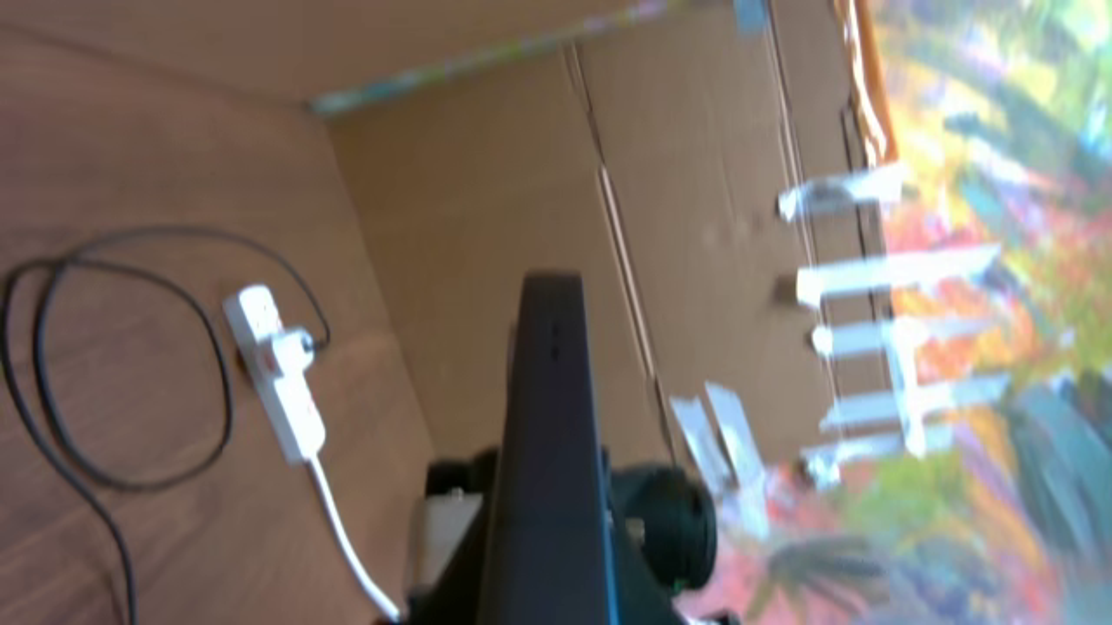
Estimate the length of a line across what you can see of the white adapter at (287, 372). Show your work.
True span ≈ 21.1 cm
Endpoints: (251, 287), (320, 449)
Span in pixels = sqrt((320 - 251)^2 + (449 - 287)^2) = 176 px
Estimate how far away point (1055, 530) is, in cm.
102.9
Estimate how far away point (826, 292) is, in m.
0.954
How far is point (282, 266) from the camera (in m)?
0.744
